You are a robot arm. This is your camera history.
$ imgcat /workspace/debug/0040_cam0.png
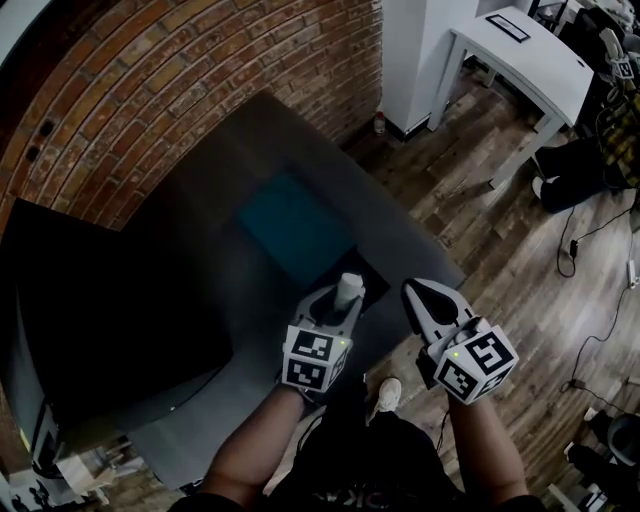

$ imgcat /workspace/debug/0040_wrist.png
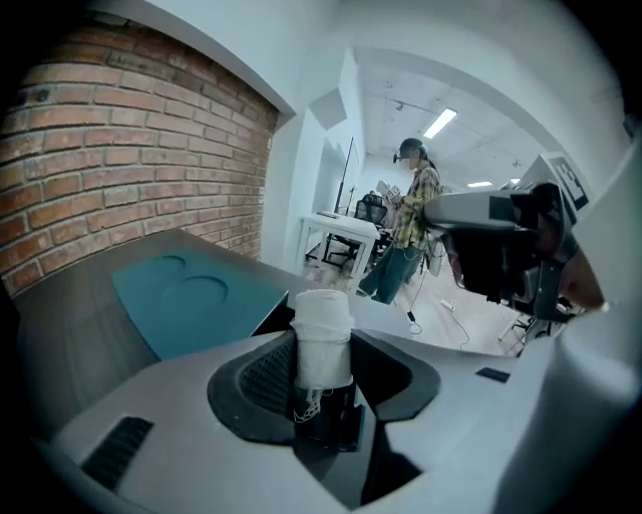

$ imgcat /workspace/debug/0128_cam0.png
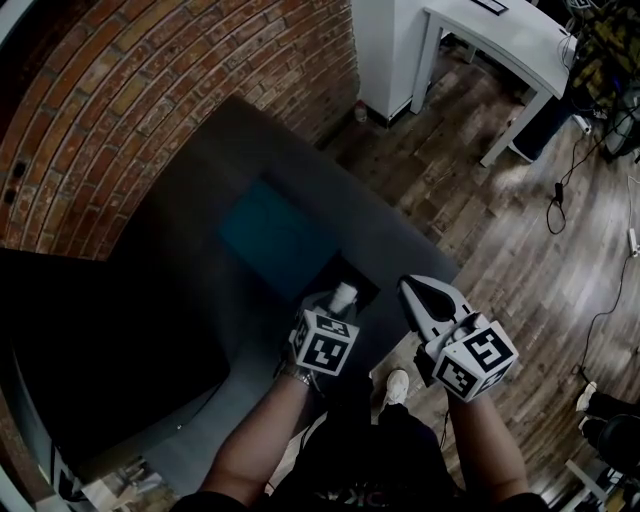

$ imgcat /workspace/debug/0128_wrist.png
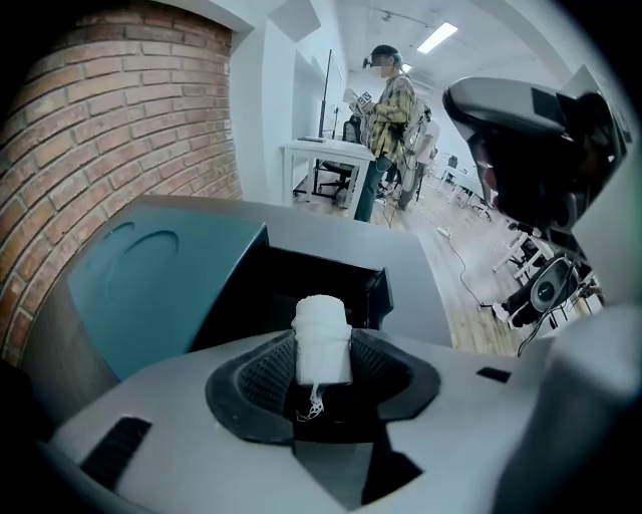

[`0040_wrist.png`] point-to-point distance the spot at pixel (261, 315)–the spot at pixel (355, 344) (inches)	4.3
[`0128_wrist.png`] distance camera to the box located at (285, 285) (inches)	6.6
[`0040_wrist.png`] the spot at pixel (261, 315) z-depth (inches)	6.0
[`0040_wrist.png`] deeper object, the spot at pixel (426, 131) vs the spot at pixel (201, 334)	spot at pixel (426, 131)
